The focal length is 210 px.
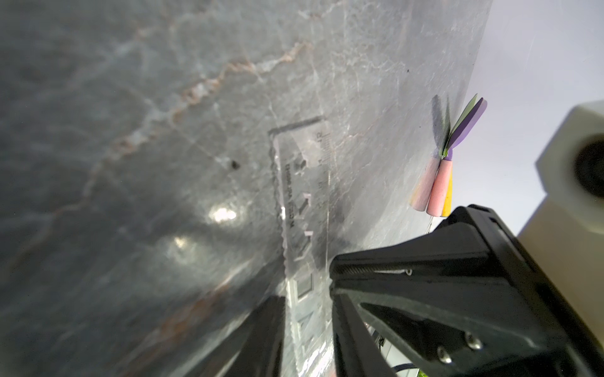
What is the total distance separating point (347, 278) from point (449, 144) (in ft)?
1.182

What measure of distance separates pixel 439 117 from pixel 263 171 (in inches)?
10.89

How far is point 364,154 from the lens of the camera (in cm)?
12.5

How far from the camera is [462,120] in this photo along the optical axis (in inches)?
13.54

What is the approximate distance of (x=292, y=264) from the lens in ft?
0.320

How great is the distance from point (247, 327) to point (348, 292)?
0.046 m

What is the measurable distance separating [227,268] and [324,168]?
2.14 inches

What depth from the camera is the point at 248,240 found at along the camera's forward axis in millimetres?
73

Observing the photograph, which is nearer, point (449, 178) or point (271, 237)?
point (271, 237)

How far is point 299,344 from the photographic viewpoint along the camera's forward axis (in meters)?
0.124

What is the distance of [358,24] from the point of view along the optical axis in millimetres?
86

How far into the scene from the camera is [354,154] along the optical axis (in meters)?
0.116

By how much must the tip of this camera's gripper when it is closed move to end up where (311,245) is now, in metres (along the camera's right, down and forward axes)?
(0.004, -0.023, 0.010)

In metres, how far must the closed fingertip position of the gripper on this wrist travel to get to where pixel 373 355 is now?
0.040

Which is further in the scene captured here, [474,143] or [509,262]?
[474,143]

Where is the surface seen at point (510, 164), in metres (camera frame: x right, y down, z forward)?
(0.415, -0.041, 0.426)

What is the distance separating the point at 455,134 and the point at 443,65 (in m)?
0.181

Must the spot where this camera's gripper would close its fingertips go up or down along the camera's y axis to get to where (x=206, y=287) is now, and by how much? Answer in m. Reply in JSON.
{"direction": "up", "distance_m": 0.022}

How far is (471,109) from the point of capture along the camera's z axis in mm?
341

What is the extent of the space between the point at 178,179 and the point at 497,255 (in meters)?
0.125

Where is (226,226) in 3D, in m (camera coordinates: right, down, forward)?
(-0.023, 0.011, 0.064)

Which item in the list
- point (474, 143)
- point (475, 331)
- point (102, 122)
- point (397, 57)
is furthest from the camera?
point (474, 143)

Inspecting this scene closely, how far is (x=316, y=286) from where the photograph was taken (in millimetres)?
121

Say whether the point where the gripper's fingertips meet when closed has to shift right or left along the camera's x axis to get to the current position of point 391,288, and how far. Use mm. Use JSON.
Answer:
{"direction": "right", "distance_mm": 37}

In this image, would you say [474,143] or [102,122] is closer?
[102,122]

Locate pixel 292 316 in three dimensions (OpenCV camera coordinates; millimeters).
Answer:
(-6, 63, 109)

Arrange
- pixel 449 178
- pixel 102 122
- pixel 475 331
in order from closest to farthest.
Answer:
pixel 102 122 → pixel 475 331 → pixel 449 178
